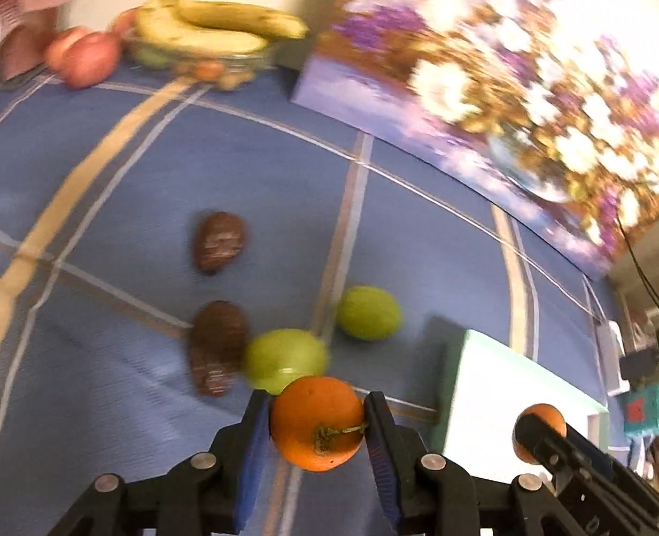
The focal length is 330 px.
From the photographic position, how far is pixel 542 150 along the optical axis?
1.130ft

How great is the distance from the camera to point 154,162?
0.245m

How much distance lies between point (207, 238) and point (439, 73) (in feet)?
1.007

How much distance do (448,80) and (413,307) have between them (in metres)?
0.264

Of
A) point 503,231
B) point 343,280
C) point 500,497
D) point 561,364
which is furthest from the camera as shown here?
point 503,231

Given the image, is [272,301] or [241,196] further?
[241,196]

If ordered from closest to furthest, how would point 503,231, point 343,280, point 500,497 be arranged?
point 500,497 → point 343,280 → point 503,231

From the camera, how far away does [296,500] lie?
16.3cm

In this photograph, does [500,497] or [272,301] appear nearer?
[500,497]

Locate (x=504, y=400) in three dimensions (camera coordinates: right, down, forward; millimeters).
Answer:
(166, 117, 256)

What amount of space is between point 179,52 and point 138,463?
0.392m

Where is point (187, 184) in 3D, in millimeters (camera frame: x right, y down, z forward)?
(-114, -71, 246)

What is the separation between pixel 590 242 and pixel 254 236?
20.34 inches

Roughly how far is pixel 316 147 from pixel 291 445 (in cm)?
29.2

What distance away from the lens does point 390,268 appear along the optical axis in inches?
10.88

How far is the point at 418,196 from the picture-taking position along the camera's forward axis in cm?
34.4

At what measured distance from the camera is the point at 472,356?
0.865 feet

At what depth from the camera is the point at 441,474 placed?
6.4cm

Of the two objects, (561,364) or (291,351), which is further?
(561,364)

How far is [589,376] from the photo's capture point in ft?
1.100

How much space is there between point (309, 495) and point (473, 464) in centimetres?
14.0

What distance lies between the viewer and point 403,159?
37.3cm

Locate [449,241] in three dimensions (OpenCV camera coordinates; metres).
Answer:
(0.124, -0.030, 0.325)
